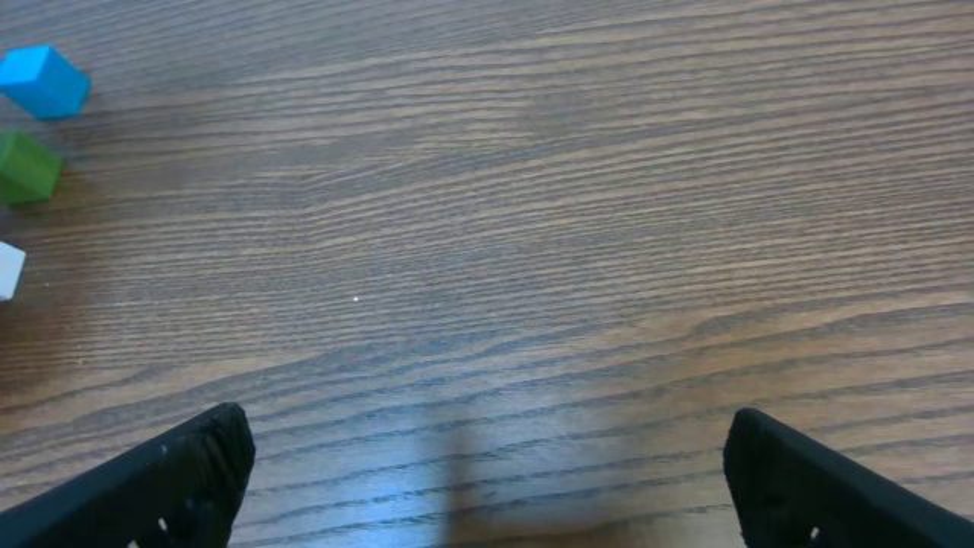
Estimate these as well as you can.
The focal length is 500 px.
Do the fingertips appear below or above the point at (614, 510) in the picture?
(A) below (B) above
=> (B)
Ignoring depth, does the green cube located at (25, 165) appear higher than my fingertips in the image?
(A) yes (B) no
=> (A)
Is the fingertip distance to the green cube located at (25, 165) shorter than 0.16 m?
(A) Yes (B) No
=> (B)
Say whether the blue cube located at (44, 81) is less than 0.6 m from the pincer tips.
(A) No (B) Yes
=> (B)
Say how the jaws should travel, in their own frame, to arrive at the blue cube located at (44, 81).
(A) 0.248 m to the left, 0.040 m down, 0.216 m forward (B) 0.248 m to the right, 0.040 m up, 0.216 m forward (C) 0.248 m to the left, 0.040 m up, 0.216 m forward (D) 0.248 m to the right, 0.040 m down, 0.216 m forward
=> (C)
